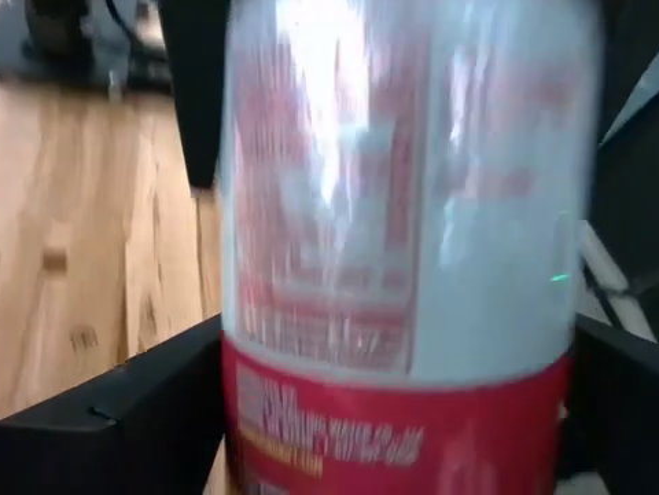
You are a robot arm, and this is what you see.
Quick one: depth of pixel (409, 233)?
6.2cm
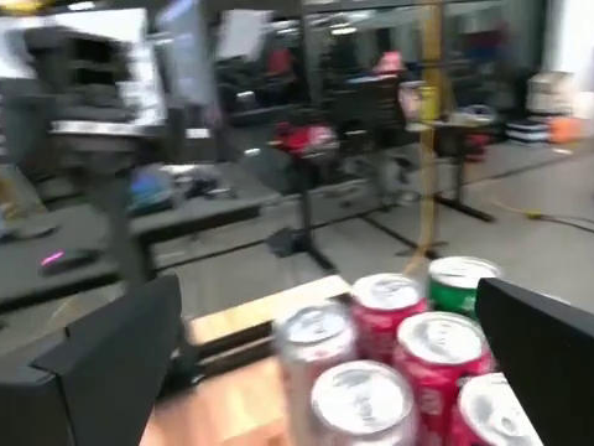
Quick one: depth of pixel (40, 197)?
267.1cm
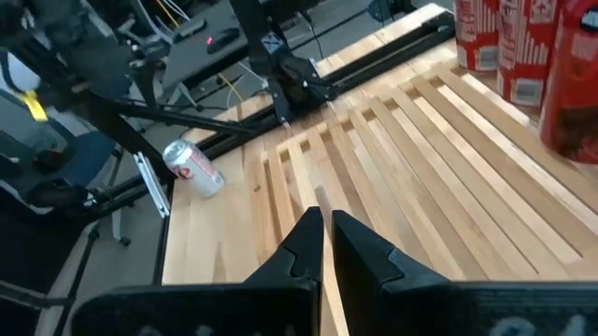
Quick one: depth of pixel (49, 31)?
35.3cm
